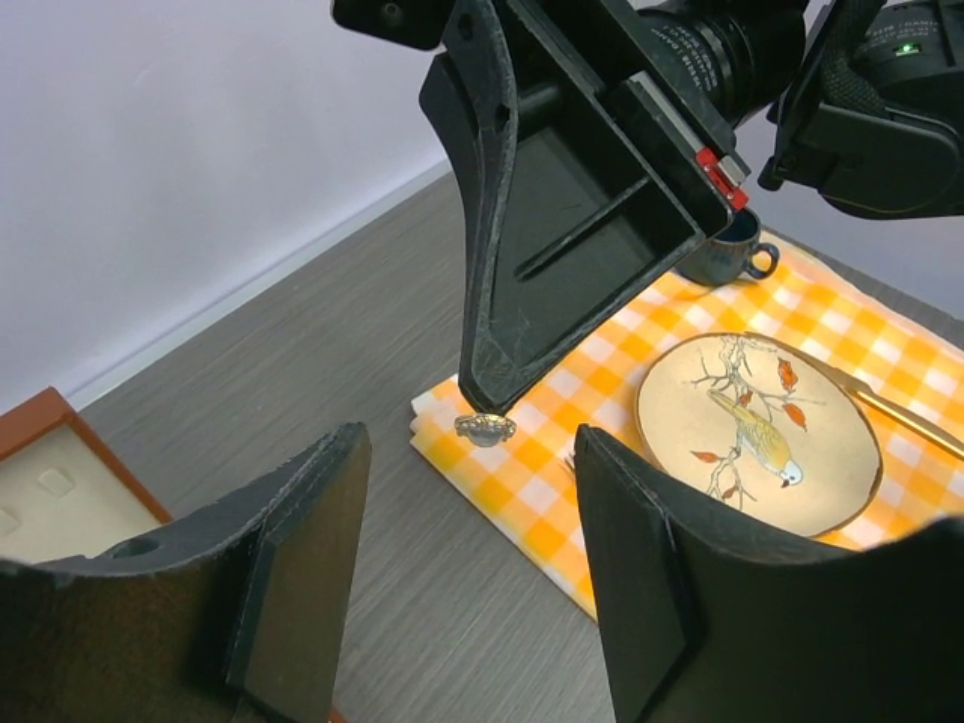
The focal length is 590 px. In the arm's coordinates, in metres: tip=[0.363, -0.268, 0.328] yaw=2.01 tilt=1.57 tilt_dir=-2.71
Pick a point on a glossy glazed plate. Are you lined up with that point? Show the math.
Glossy glazed plate: pixel (741, 420)
Spot straight below the gripper: (467, 694)
Error right in the image ~ 0.237 m
Error up in the image ~ 0.205 m
Image right, in the arm's axes = (cos(yaw), sin(yaw)) = (cos(2.01), sin(2.01)) = (-0.425, 0.905)
Image up, in the arm's axes = (-sin(yaw), cos(yaw)) = (-0.905, -0.425)
Move = error right * image right + error up * image up = 0.237 * (-0.425, 0.905) + 0.205 * (-0.905, -0.425) = (-0.286, 0.127) m
New position = tip + move = (0.363, -0.268) + (-0.286, 0.127) = (0.077, -0.141) m
Length of the move = sqrt((-0.286)**2 + 0.127**2) = 0.313 m
Lined up (within 0.02 m)? 0.313 >= 0.02, so no
